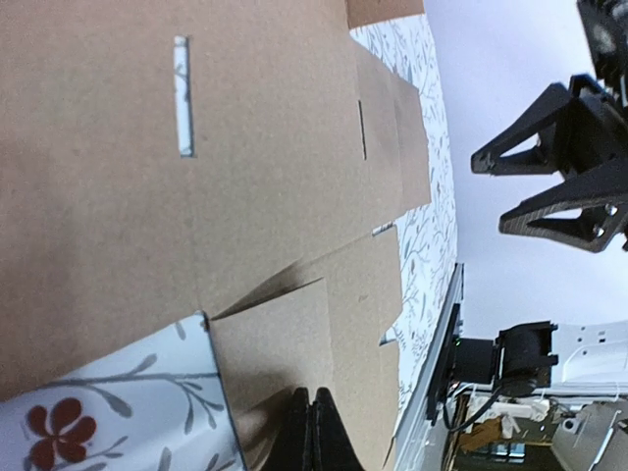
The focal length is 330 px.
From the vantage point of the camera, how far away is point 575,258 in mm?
468

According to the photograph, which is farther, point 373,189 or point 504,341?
point 504,341

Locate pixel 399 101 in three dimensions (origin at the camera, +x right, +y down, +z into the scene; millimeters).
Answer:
(63, -91, 220)

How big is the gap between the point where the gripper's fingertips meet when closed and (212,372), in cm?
3.5

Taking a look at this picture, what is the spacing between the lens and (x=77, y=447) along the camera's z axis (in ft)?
0.141

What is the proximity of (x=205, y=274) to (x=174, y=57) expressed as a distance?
0.051 meters

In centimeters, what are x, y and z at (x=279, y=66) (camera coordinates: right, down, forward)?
(-1.1, -5.3, 10.0)

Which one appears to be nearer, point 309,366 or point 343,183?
point 309,366

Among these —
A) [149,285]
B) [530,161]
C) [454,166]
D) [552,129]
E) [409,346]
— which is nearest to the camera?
[149,285]

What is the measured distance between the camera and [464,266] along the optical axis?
57.3 centimetres

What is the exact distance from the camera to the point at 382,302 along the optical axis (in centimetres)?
18.1

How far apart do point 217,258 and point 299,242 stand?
0.036m

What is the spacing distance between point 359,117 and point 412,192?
104 millimetres

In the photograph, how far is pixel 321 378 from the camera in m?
0.120

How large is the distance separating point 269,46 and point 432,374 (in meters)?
0.351

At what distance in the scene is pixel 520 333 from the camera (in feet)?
1.147

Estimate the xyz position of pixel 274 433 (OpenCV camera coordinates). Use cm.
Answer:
(-1.2, 6.5, 9.4)

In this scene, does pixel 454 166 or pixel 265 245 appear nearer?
pixel 265 245

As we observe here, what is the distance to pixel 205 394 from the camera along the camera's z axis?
73 millimetres

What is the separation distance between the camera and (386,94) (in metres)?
0.194

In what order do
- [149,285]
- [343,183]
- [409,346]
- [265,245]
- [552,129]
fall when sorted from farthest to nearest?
[409,346], [552,129], [343,183], [265,245], [149,285]

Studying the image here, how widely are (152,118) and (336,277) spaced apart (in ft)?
0.302

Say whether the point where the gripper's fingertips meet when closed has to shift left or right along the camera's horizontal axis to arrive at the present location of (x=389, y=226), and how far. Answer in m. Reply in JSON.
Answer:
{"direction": "right", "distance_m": 0.045}

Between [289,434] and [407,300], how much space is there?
177mm

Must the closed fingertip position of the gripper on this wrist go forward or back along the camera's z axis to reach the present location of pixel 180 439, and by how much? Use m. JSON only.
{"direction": "back", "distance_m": 0.028}

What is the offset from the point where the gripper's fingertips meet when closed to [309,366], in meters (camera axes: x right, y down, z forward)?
(-0.001, -0.005, 0.019)

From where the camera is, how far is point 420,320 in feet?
0.882
